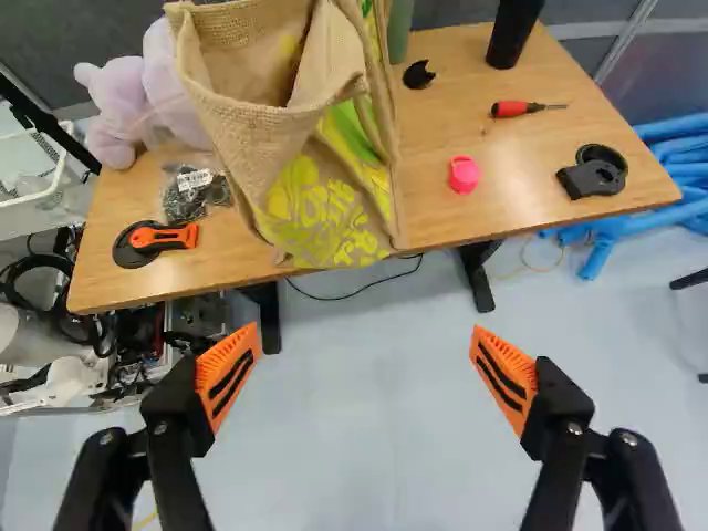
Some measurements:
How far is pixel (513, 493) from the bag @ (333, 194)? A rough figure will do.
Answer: Close to 115 centimeters.
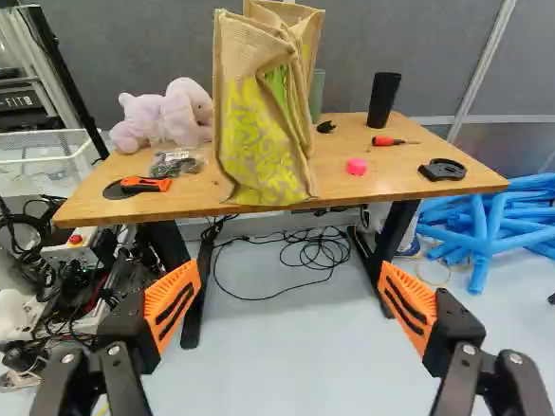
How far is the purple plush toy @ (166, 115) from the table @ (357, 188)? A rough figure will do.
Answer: Close to 55 centimeters.
